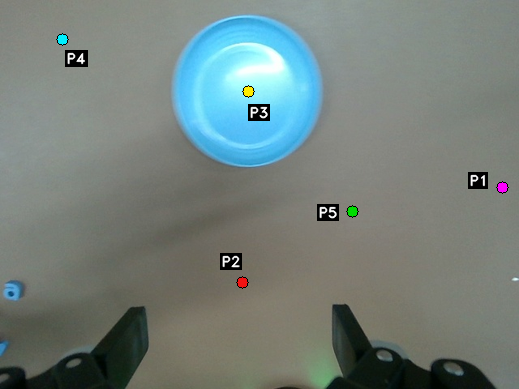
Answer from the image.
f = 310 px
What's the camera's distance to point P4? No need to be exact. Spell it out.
Forty-one centimetres
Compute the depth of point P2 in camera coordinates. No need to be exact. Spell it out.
Fifty-five centimetres
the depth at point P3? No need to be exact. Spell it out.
Forty-four centimetres
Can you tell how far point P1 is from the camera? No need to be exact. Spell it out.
Fifty-one centimetres
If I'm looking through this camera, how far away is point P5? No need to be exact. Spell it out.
Fifty-one centimetres
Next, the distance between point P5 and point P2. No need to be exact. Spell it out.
Twenty-three centimetres
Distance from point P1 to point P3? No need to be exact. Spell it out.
Forty-four centimetres
